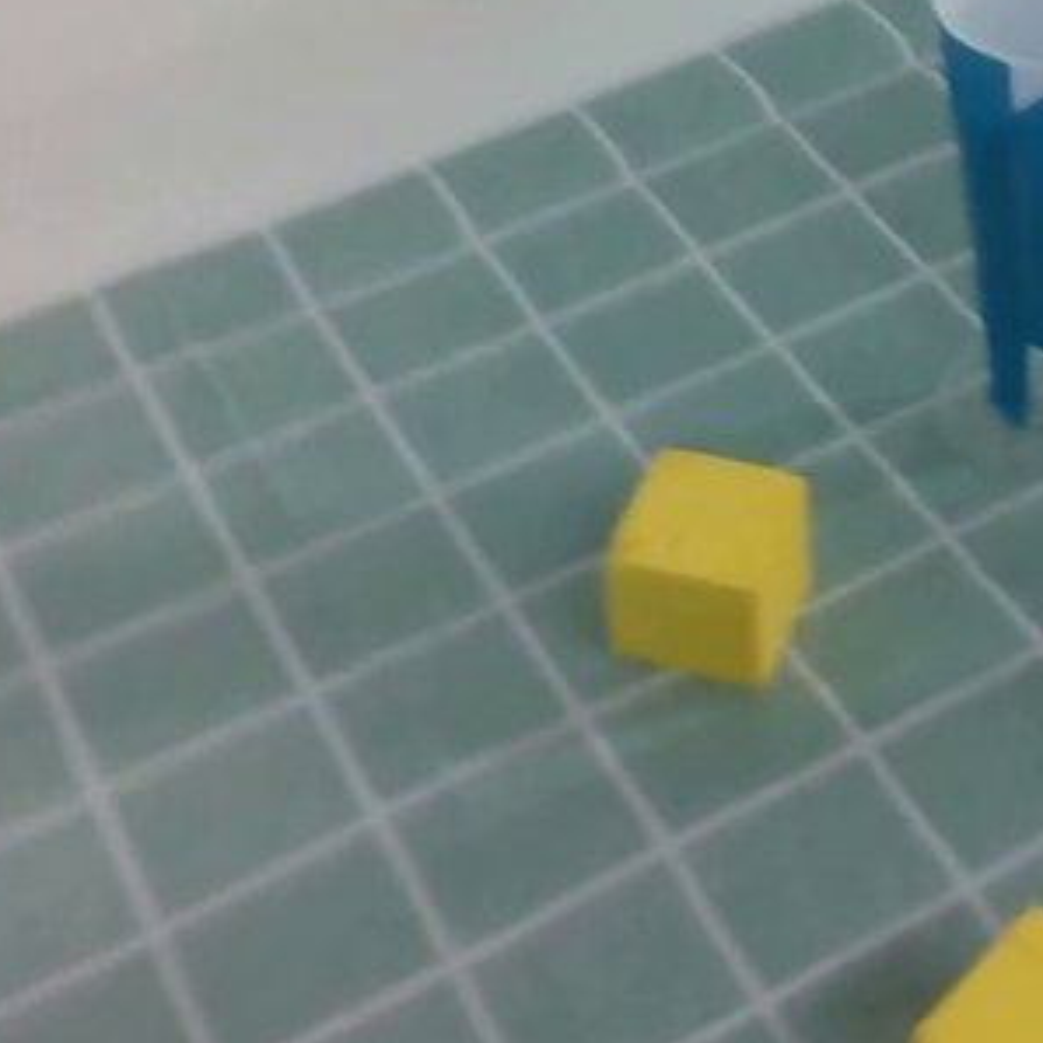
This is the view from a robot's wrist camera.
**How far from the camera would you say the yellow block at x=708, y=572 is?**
46.5 cm

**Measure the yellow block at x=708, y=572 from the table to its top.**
3.7 cm

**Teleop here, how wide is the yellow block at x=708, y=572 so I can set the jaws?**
4.7 cm

